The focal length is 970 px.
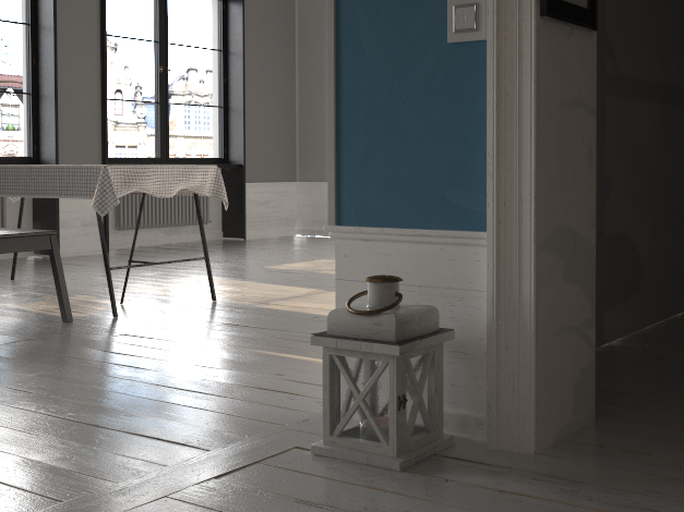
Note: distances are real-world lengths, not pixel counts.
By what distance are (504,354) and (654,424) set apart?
23.8 inches

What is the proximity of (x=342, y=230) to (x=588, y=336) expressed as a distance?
2.65 feet

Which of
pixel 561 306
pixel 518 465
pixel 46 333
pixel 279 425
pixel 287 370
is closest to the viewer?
pixel 518 465

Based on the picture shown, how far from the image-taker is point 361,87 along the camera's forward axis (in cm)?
289

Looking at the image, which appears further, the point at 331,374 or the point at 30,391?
the point at 30,391

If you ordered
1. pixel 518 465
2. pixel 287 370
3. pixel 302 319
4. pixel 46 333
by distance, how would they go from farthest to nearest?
pixel 302 319 → pixel 46 333 → pixel 287 370 → pixel 518 465

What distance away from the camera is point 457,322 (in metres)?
2.75

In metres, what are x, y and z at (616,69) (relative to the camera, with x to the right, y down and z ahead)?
(1.21, -0.82, 4.13)

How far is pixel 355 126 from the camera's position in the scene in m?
2.91

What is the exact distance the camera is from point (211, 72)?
52672 mm

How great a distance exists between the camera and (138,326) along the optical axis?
4786mm

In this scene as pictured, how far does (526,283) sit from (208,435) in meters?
1.02

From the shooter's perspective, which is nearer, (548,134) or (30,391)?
(548,134)

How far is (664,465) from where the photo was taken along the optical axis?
2.50 metres

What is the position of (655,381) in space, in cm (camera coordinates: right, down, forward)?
(112, 45, 344)

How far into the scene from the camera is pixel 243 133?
10.1 metres

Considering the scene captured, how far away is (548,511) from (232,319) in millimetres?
2945

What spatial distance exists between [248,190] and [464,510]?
8.20 m

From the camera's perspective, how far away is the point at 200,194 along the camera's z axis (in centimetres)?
555

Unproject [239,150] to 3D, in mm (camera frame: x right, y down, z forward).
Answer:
(-1067, -1102, 10103)

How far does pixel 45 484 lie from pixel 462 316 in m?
1.17

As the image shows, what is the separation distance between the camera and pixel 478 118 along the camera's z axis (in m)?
2.66

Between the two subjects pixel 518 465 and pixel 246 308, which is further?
pixel 246 308
